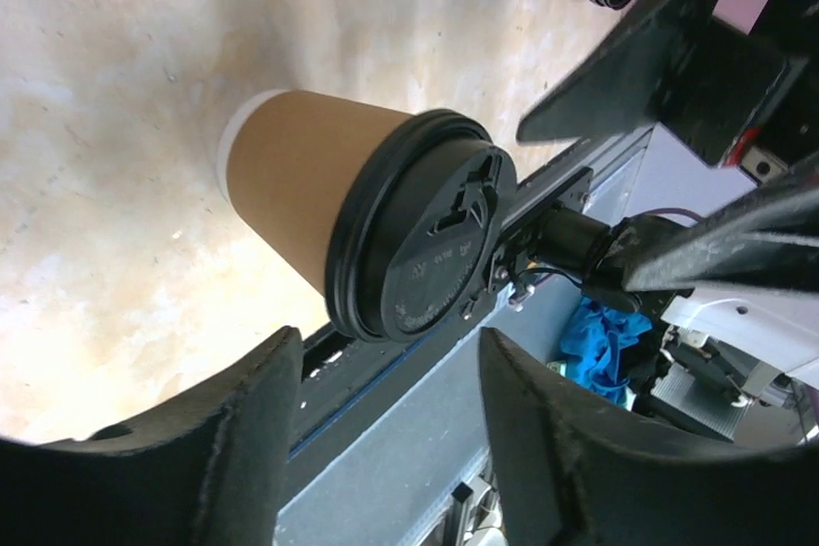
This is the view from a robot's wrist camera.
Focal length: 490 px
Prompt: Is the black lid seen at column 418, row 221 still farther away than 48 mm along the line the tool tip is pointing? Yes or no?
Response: no

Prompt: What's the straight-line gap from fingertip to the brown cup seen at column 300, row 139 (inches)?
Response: 3.0

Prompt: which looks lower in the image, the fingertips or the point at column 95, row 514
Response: the point at column 95, row 514

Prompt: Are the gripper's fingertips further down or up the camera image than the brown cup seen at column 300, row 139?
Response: down

